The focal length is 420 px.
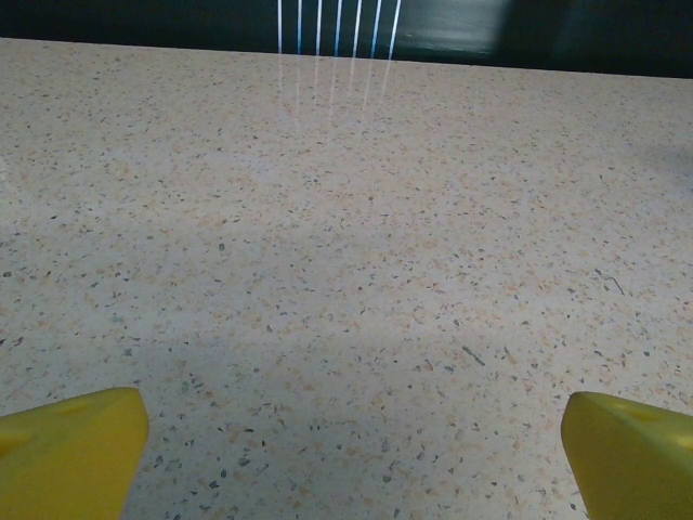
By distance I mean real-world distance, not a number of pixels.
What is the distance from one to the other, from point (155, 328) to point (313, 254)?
0.085 meters

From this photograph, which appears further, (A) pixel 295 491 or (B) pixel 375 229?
(B) pixel 375 229

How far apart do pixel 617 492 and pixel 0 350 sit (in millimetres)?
217

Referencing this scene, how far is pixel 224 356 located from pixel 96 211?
12.0 centimetres

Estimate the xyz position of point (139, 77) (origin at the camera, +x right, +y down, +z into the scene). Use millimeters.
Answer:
(-167, -146, 335)

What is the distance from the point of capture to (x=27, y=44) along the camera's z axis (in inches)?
13.97

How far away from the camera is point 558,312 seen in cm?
21.7

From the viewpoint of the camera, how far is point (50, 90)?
0.310 metres

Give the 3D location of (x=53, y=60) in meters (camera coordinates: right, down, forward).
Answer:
(-0.240, -0.163, 0.342)

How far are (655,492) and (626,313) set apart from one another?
18.1cm

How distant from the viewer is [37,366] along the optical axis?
0.170 meters

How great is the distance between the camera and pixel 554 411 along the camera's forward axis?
7.10 inches

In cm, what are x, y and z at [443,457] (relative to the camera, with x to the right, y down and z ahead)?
(3.8, 7.7, 16.3)

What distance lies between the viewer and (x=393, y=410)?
174mm

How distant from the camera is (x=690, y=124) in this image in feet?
1.247

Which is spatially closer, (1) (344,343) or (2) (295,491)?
(2) (295,491)

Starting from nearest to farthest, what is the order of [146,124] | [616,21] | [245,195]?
[245,195] → [146,124] → [616,21]

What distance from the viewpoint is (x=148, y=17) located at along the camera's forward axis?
0.386 metres

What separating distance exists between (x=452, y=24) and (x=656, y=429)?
43.3 centimetres

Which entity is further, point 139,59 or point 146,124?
point 139,59

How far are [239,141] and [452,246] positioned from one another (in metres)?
0.160

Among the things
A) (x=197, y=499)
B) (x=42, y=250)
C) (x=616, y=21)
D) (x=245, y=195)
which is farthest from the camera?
(x=616, y=21)

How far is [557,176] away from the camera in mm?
302
